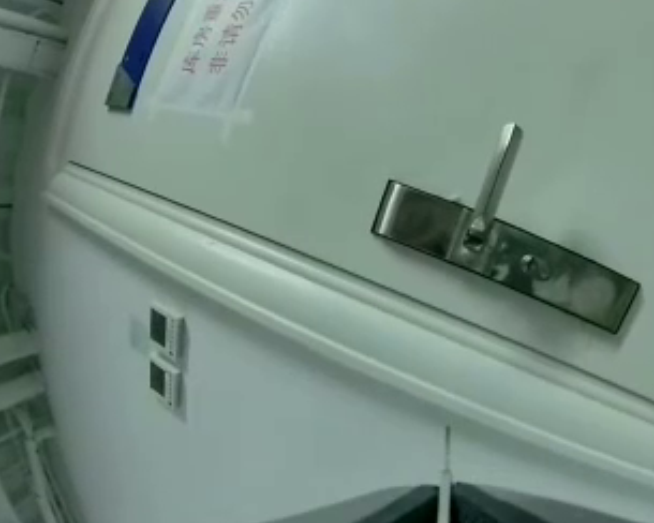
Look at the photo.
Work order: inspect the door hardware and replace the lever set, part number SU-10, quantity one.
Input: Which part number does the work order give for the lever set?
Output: SU-10
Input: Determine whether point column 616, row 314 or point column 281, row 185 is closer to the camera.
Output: point column 616, row 314
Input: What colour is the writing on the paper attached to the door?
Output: The writing on the paper is red.
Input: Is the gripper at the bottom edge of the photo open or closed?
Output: The gripper appears to be closed, as its two dark jaws are nearly together.
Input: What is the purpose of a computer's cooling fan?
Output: A cooling fan moves air through the computer to carry heat away from its components.
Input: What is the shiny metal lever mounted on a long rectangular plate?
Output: A door handle
